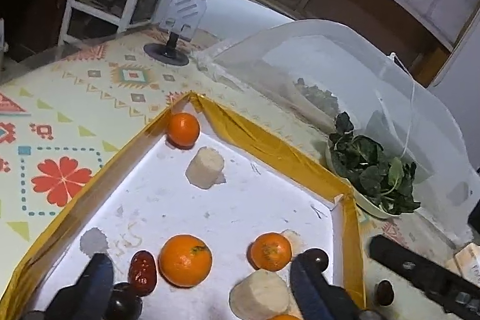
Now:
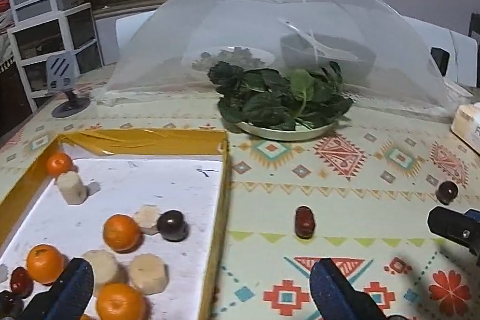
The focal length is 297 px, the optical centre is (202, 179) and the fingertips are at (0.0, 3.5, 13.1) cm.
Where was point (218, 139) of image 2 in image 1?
[340, 190]
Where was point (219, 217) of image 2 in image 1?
[344, 270]
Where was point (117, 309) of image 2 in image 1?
out of view
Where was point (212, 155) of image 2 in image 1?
[324, 198]
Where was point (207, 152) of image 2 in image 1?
[322, 194]
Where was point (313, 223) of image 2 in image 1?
[392, 298]
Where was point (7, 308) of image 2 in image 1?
[129, 311]
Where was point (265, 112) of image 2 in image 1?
[371, 183]
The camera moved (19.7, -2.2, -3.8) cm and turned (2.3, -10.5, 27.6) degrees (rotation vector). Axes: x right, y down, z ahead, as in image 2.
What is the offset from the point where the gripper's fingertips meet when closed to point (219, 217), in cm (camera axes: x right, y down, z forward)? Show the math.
Match in image 1: (344, 270)
Lens distortion: too large to triangulate
Estimated depth ≈ 25.0 cm
Right of the camera = (x - centre x) * depth / focal length = (219 - 202) * 25.0 / 297 = 1.4 cm
Down from the camera = (y - centre y) * depth / focal length = (217 - 179) * 25.0 / 297 = 3.2 cm
From the fingertips = (right, down, depth) - fingertips = (1.4, 3.2, 25.0) - (0.0, 3.5, 13.1) = (1.4, -0.3, 11.9) cm
Would closing now pinch that exact spot? no
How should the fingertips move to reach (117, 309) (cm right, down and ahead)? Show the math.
Match in image 1: out of view, so can't triangulate
Estimated depth ≈ 18.7 cm
Right of the camera ≈ -5.9 cm
Down from the camera ≈ 9.0 cm
From the fingertips = (right, down, depth) - fingertips = (-5.9, 9.0, 18.7) - (0.0, 3.5, 13.1) = (-5.9, 5.5, 5.6) cm
Would closing now pinch that exact spot? no
